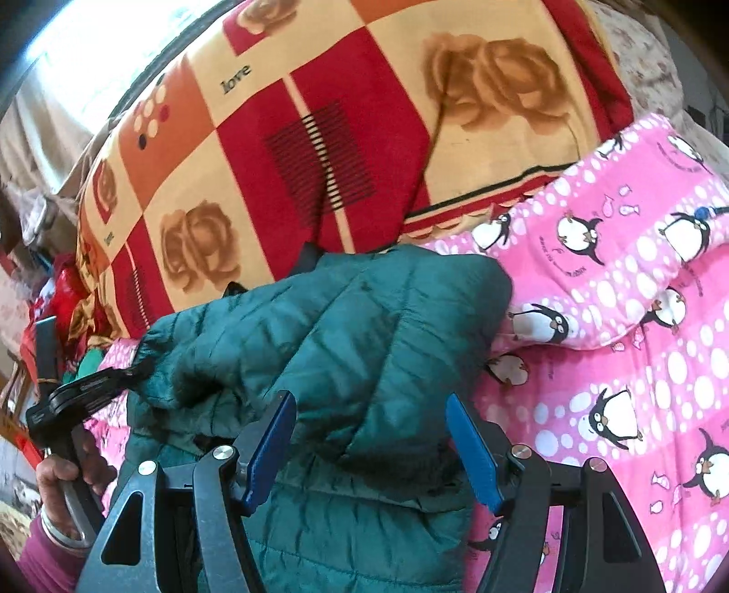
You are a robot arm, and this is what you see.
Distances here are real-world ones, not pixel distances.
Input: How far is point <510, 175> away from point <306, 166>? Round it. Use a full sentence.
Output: From point <510, 175> to point <306, 166> it is 0.24 meters.
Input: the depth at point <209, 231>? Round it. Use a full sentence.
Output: The estimated depth of point <209, 231> from the camera is 0.38 meters.
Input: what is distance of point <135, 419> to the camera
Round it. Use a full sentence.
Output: The camera is separated from point <135, 419> by 0.27 meters.
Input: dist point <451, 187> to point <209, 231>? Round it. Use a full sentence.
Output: Going straight from point <451, 187> to point <209, 231> covers 0.36 meters.
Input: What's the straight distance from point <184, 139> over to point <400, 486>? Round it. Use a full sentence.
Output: The estimated distance from point <400, 486> to point <184, 139> is 0.53 meters.
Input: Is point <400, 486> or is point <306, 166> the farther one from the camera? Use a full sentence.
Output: Comparing point <400, 486> with point <306, 166>, the object at greater depth is point <306, 166>.
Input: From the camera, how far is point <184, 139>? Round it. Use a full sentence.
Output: The depth of point <184, 139> is 0.31 meters.
